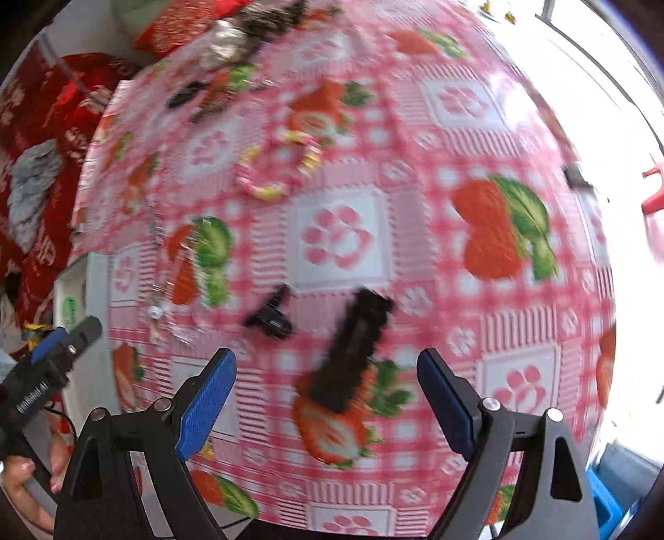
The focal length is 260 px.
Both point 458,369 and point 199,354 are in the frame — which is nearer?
point 458,369

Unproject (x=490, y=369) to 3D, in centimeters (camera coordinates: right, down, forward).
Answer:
(11.1, 5.7, 13.8)

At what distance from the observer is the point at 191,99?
25.2 centimetres

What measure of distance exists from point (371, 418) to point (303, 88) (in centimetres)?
29.7

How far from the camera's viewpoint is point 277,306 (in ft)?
0.564

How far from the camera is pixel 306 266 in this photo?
177 mm

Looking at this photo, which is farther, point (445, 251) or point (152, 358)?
point (152, 358)

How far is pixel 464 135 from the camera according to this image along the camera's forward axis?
0.159 m

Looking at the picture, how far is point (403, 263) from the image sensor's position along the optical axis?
0.162 metres

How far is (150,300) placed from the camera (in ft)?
0.711

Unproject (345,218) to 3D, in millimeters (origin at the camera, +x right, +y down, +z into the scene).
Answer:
(14, -46, 175)

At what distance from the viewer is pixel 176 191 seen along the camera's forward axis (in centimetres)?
22.5

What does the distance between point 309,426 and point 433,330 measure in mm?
108

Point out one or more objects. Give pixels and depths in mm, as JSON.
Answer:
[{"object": "long black hair clip", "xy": [352, 353], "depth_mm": 155}]

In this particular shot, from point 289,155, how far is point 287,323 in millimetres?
136

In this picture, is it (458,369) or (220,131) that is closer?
(458,369)

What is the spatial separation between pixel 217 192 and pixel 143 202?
12.6 centimetres

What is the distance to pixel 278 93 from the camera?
0.688 feet
